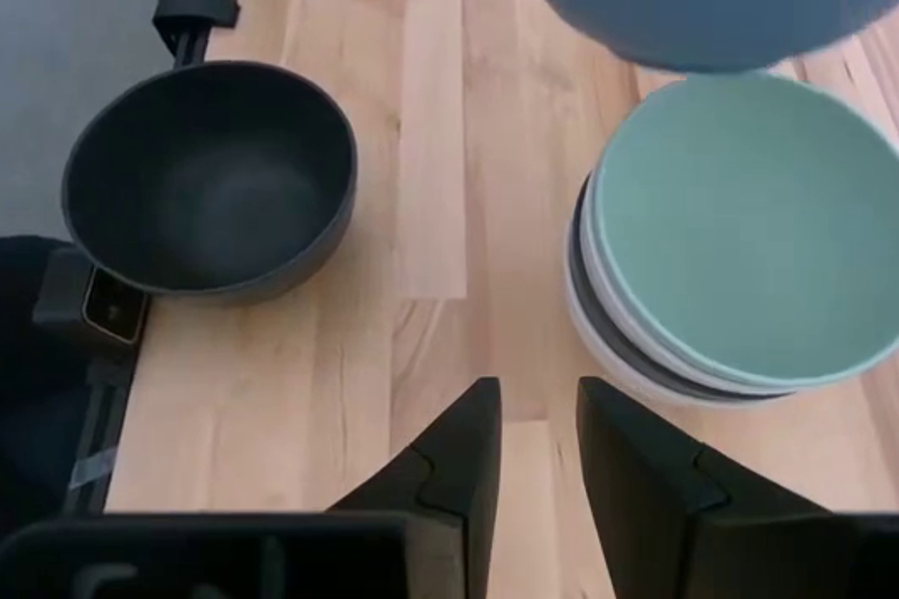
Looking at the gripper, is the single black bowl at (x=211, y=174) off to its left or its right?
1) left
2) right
1
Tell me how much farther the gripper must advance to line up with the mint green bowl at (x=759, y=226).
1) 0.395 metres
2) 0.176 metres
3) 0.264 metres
2
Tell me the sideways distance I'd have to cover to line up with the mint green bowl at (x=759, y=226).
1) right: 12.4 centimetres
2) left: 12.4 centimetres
1
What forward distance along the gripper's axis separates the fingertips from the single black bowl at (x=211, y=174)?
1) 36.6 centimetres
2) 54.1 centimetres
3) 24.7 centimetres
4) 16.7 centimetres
3
